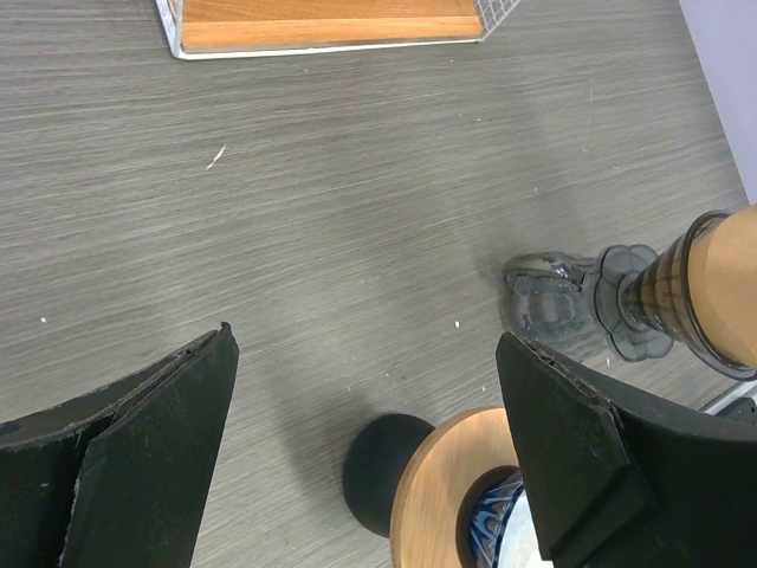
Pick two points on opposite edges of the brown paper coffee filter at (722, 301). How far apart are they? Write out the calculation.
Real size ≈ 7.7 cm
Edge pixels: (722, 223), (722, 352)
Apparent size = 352 - 223 = 129 px
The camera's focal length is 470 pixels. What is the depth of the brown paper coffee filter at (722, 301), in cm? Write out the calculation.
Distance from the camera = focal length × real size / apparent size = 470 × 7.7 / 129 = 28.1 cm
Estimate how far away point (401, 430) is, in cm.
34.6
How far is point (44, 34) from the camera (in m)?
0.315
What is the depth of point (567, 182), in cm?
49.4
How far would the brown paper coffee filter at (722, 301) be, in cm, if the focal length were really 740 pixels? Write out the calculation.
Distance from the camera = focal length × real size / apparent size = 740 × 7.7 / 129 = 44.2 cm
